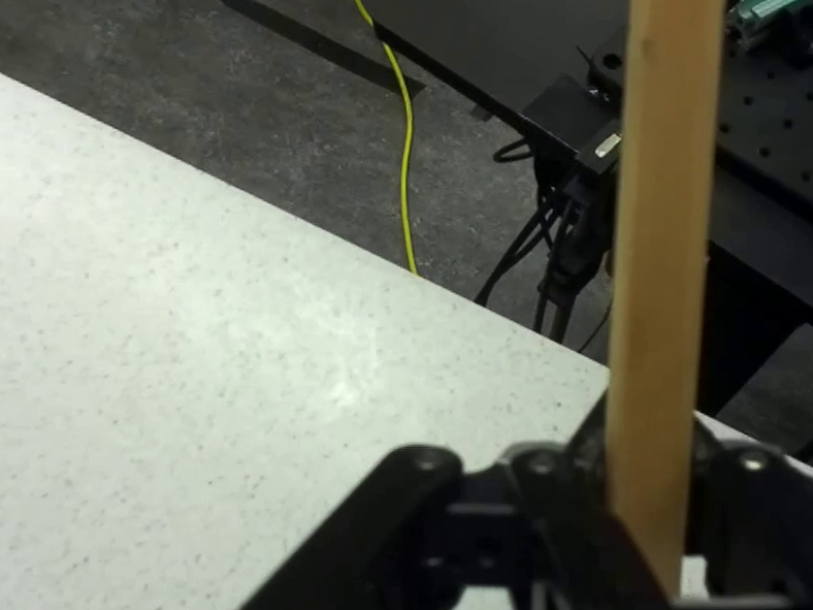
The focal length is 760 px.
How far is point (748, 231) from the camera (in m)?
0.403
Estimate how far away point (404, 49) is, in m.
0.461
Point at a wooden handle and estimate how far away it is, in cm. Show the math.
Location: (655, 120)
Endpoints: (614, 271), (704, 277)
Apparent span = √((704 - 614)² + (277 - 271)²) = 90 px
Physical span ≈ 1.6 cm
Distance = focal length · physical span / apparent span = 760 · 1.6 / 90 = 13.5 cm
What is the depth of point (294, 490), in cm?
27.3
